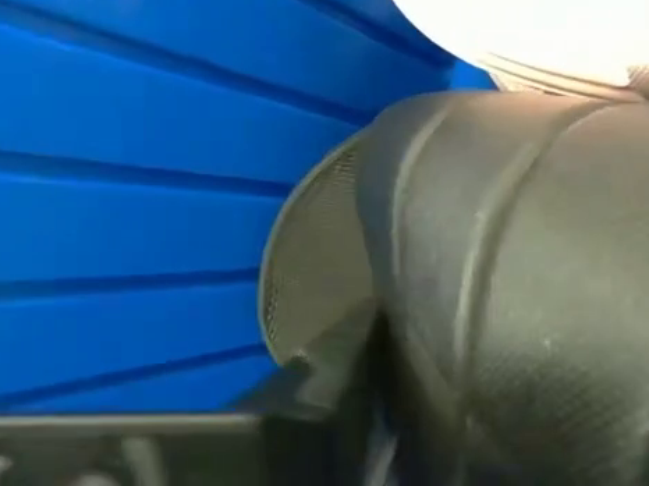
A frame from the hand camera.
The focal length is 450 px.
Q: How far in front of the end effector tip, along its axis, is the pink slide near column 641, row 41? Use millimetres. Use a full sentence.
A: In the gripper's forward direction, the gap from the tips to the pink slide near column 641, row 41 measures 11 mm.
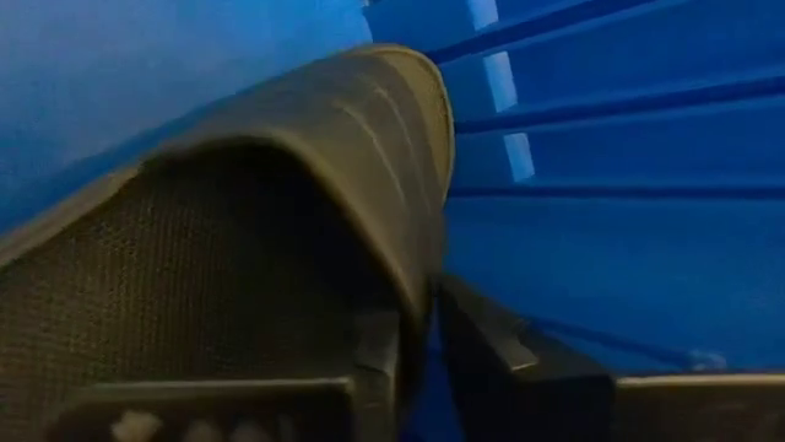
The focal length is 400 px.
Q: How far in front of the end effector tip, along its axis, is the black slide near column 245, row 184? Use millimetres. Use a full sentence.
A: In the gripper's forward direction, the gap from the tips to the black slide near column 245, row 184 measures 23 mm.
